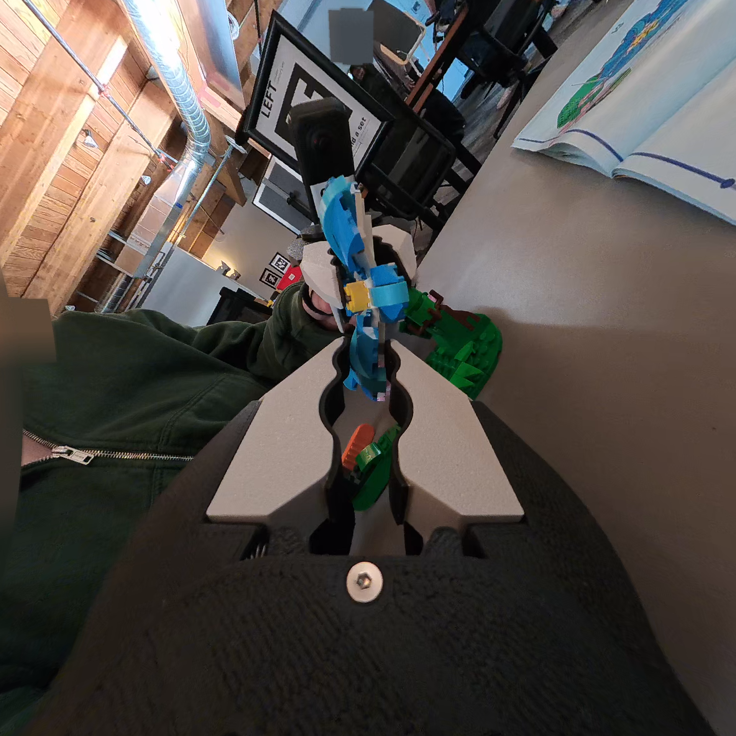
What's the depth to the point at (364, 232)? The point at (364, 232) sits about 130 mm away.
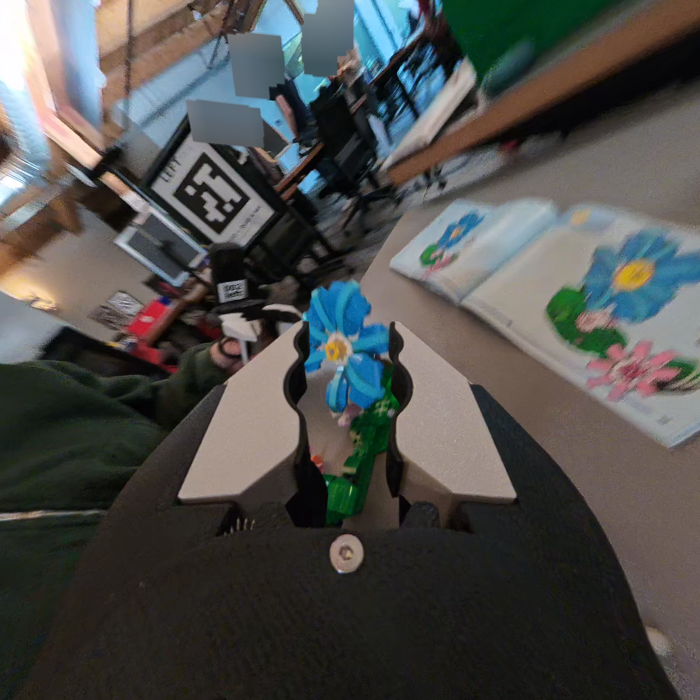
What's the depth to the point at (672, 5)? The point at (672, 5) sits about 252 mm away.
